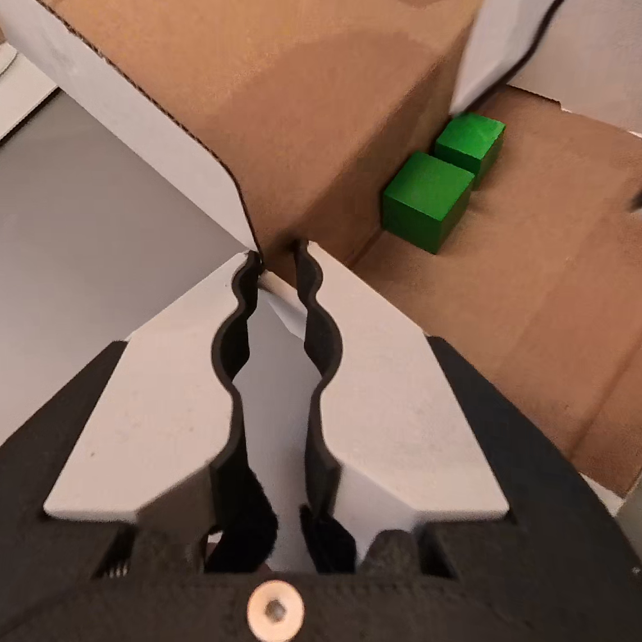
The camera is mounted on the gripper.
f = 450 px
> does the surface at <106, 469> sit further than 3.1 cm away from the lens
Yes.
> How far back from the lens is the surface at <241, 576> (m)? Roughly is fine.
Roughly 0.05 m.
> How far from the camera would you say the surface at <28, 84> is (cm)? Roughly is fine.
Roughly 25 cm.
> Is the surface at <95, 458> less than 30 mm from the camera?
No.
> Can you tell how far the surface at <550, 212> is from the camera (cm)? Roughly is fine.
Roughly 19 cm.
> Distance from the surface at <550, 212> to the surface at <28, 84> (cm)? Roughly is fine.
Roughly 30 cm.
